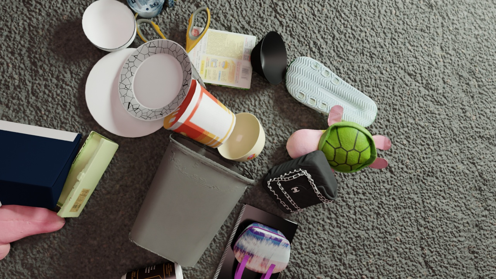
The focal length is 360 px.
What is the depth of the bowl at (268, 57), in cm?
85.4
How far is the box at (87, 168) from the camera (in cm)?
79.5
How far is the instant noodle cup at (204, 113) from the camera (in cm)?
80.1
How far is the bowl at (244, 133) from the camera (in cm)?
83.9
